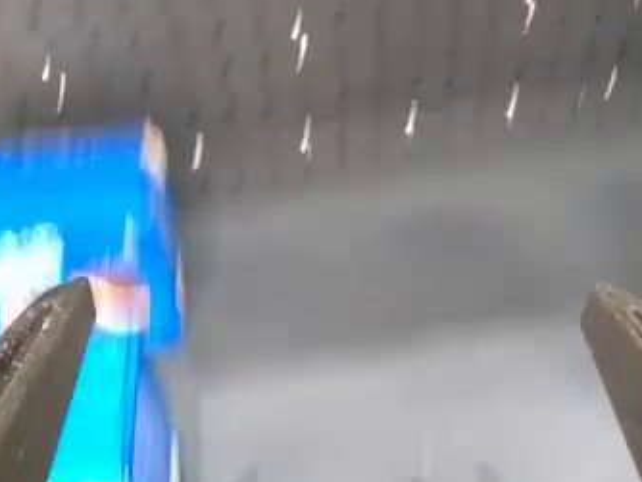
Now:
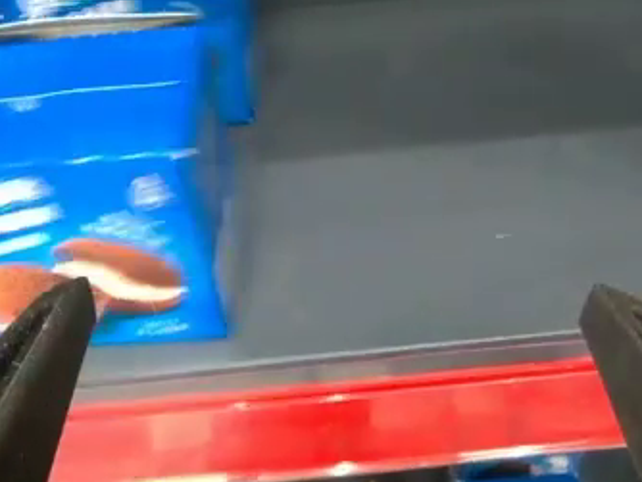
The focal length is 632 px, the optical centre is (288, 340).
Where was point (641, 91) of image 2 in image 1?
[536, 288]
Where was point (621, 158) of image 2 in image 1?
[525, 362]
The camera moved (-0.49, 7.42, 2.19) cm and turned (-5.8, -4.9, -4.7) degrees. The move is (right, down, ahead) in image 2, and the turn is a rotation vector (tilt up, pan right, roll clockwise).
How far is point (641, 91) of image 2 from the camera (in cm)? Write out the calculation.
Match in image 1: (536, 288)
Lens distortion: small
With the camera's turn undone = (536, 288) rotated by (5.8, 4.9, 4.7) degrees = (611, 244)
Shift in y = 244 − 91 = 153 px
Pixels from centre = 244 − 340 = -96 px
Depth = (focal length × move down − pixels from centre × move ahead) / shift = (632 × 7.42 − (-96) × 2.19) / 153 = (4689.44 − (-210.24)) / 153 = 4899.68 / 153 = 32.0 cm
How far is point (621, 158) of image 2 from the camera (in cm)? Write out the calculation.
Match in image 1: (525, 362)
Lens distortion: small
With the camera's turn undone = (525, 362) rotated by (5.8, 4.9, 4.7) degrees = (589, 320)
Shift in y = 320 − 158 = 162 px
Pixels from centre = 320 − 340 = -20 px
Depth = (focal length × move down − pixels from centre × move ahead) / shift = (632 × 7.42 − (-20) × 2.19) / 162 = (4689.44 − (-43.8)) / 162 = 4733.24 / 162 = 29.2 cm
